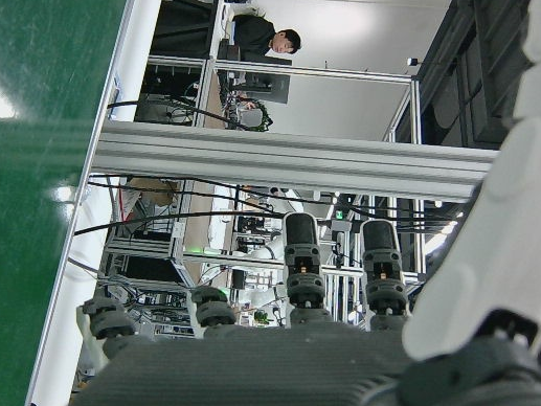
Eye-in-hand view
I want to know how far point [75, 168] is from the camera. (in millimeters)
The camera is 400 mm from point [75, 168].

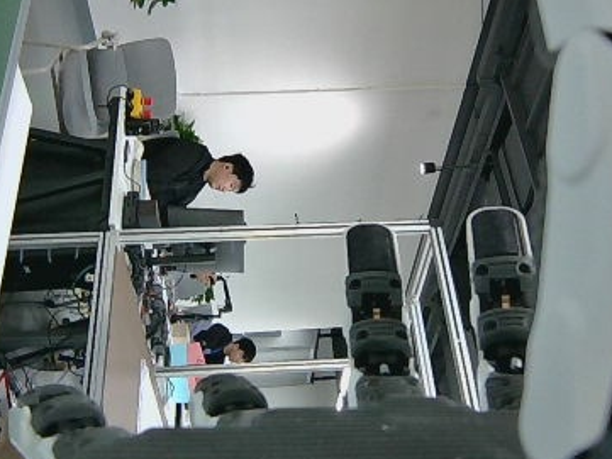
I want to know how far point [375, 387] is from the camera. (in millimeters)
The camera is 208 mm from point [375, 387].

